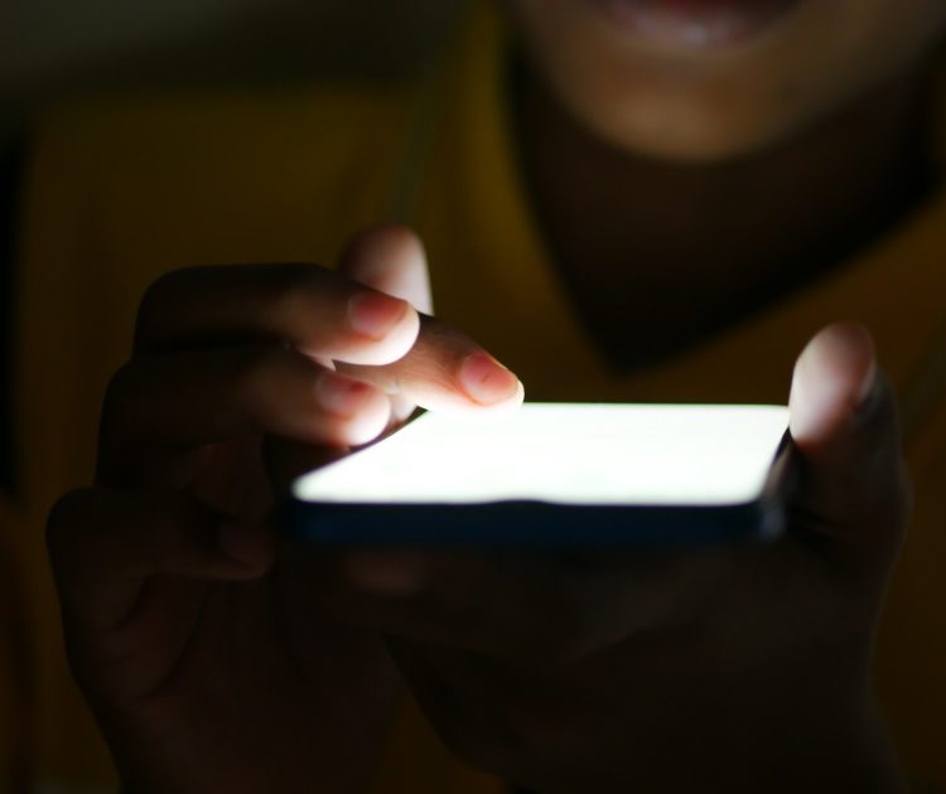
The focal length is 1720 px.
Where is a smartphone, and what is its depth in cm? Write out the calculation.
Position in the image: (558, 479)
Edges: (285, 506), (792, 464)
Size in pixels = sqrt((792 - 285)^2 + (506 - 464)^2) = 509 px
Actual size: about 7.6 cm
Depth = focal length * actual size / size in pixels = 1720 * 7.6 / 509 = 25.7 cm
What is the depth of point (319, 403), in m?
0.276
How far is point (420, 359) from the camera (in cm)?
28.5
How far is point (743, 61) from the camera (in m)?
0.391
